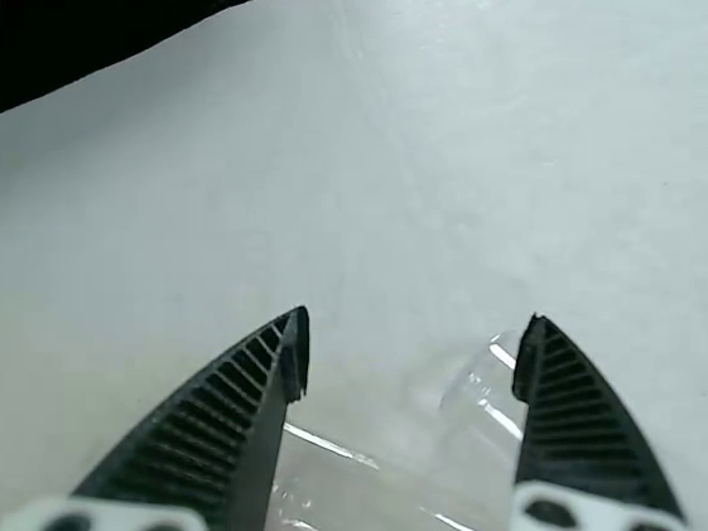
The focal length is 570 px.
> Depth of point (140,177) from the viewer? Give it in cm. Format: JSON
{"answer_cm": 32.0}
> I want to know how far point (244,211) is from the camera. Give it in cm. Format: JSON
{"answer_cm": 28.8}
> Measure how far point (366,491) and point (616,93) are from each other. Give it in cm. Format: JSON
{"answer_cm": 21.3}
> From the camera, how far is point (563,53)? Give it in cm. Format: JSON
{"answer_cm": 29.3}
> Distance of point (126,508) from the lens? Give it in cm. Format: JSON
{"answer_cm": 7.7}
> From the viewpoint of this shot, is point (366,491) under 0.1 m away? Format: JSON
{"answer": false}
